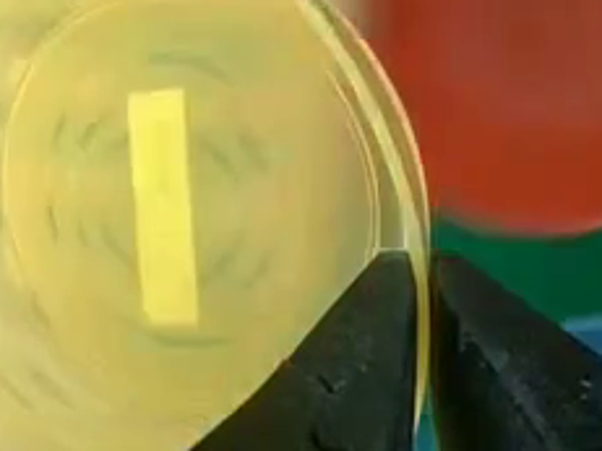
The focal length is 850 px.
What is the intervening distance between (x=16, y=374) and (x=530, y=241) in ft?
0.805

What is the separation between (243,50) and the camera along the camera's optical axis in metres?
0.135

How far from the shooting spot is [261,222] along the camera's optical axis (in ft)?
0.471

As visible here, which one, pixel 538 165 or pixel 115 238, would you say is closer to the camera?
pixel 115 238

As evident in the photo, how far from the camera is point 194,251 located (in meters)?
0.149

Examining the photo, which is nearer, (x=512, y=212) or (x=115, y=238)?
(x=115, y=238)

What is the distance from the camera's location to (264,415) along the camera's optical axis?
6.7cm

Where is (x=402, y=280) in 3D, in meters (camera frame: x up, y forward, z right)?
(-0.006, 0.097, 0.012)

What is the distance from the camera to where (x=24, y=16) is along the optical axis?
0.473 feet

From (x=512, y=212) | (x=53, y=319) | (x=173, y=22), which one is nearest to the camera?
(x=173, y=22)

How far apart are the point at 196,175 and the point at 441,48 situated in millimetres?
191

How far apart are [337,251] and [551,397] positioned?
0.072 m

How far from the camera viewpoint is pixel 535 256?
357 millimetres

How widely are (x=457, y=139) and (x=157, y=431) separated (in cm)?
18.8

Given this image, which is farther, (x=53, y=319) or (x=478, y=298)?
(x=53, y=319)

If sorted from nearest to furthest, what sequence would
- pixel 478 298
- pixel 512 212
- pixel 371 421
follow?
pixel 371 421 < pixel 478 298 < pixel 512 212

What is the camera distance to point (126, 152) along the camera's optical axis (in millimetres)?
148

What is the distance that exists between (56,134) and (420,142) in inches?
7.19

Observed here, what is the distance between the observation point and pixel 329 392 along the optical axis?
0.070m

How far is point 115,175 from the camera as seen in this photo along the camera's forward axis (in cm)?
15.0

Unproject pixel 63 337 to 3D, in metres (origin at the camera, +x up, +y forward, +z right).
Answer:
(-0.020, 0.162, -0.044)

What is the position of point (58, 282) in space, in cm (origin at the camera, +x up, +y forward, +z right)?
(-1.0, 16.0, -4.5)

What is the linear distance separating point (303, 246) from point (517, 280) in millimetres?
241
